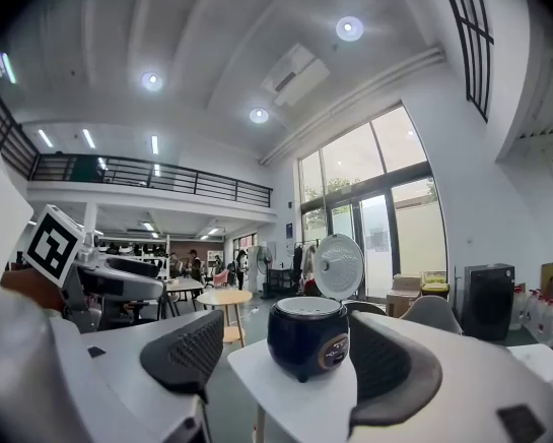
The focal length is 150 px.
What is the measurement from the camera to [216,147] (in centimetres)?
564.9

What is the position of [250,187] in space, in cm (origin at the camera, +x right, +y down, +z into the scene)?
(-105.7, -137.4, 615.2)

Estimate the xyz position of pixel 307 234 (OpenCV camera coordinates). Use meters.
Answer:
(1.088, 0.432, 5.243)

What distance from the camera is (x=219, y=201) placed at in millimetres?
5063

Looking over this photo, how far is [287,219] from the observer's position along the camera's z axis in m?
5.675

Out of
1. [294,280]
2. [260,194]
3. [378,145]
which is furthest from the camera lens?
[260,194]

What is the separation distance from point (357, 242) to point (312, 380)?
12.633 feet

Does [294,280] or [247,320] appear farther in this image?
[294,280]

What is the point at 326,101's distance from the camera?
13.268 ft

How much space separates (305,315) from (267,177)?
6.780m

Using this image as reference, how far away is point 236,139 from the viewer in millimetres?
5900

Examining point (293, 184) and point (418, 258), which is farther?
point (293, 184)

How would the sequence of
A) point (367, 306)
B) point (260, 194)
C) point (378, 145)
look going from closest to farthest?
point (367, 306), point (378, 145), point (260, 194)

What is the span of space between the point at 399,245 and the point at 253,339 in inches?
136.36

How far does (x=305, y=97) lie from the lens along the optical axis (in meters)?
4.169

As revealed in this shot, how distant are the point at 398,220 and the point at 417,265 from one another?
1.052 meters

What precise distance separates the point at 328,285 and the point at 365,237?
347.7 cm

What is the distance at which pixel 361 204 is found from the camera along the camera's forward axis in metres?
3.699

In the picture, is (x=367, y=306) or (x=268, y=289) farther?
(x=268, y=289)

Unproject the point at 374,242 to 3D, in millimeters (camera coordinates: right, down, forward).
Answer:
(2359, 456, 3285)

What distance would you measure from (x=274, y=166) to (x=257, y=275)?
15.790 ft

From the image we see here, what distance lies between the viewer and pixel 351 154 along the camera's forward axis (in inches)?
162.18

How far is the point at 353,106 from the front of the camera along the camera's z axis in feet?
11.771
